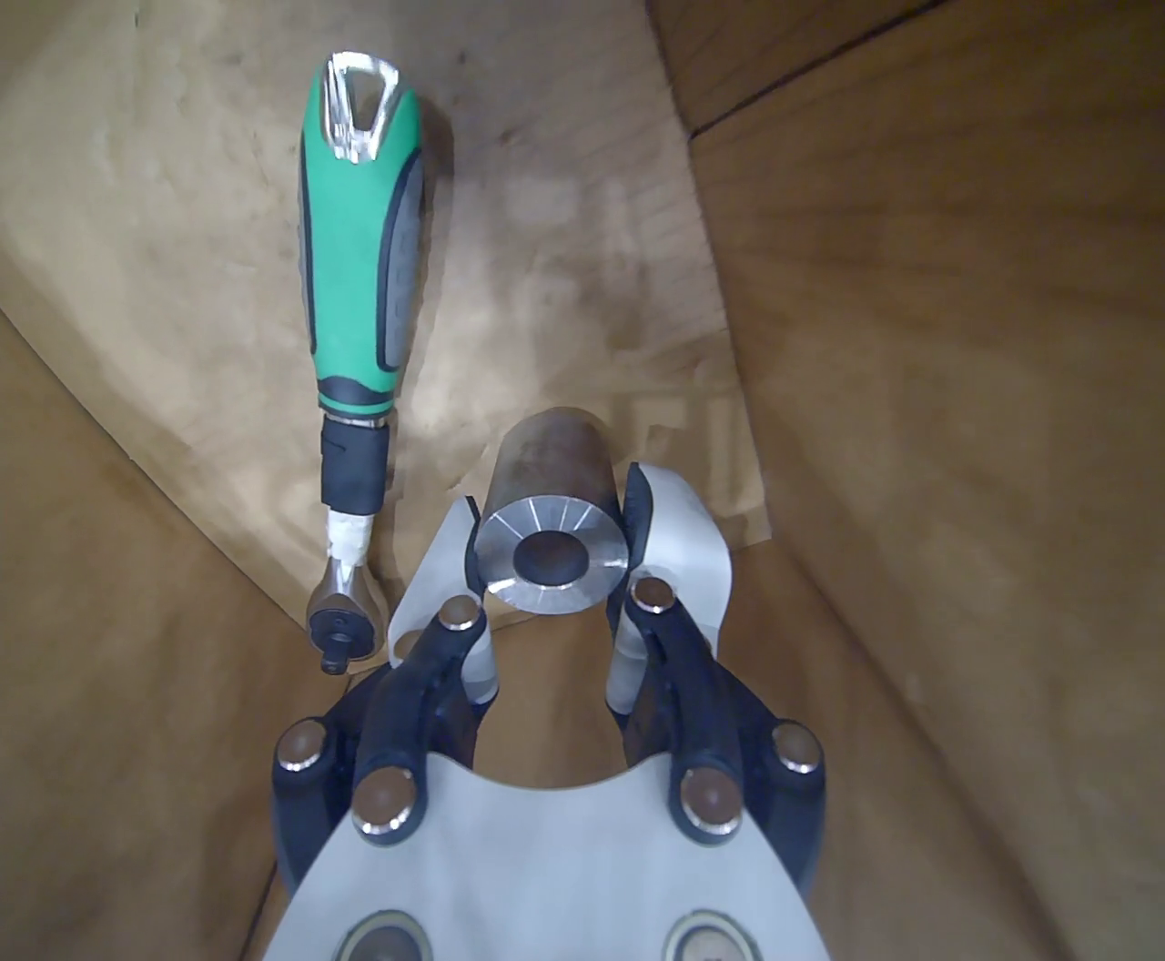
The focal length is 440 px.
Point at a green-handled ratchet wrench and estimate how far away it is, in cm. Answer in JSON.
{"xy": [361, 178], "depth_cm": 9.9}
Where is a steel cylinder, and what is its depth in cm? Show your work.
Position in the image: (552, 545)
Opposite edges: (479, 526), (617, 500)
Apparent size = sqrt((617 - 479)^2 + (526 - 500)^2) = 140 px
Physical size ≈ 3.5 cm
Depth = focal length * physical size / apparent size = 440 * 3.5 / 140 = 11.0 cm
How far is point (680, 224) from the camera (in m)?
0.126
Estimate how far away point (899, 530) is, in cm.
8.6
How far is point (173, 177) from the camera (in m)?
0.115
